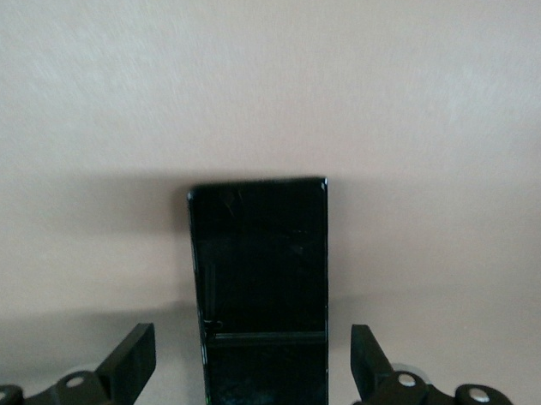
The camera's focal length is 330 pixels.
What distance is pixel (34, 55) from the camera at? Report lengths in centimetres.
14.1 cm.
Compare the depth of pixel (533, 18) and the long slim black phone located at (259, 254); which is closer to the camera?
The long slim black phone located at (259, 254).
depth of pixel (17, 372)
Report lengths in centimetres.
16.9 cm.
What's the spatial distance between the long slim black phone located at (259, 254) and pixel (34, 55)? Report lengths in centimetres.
12.9 cm.
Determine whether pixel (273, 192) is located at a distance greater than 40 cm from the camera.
No.
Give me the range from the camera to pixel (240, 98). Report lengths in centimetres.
16.0 cm.
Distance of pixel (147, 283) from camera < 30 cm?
Yes.
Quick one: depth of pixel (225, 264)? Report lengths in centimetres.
15.7 cm.
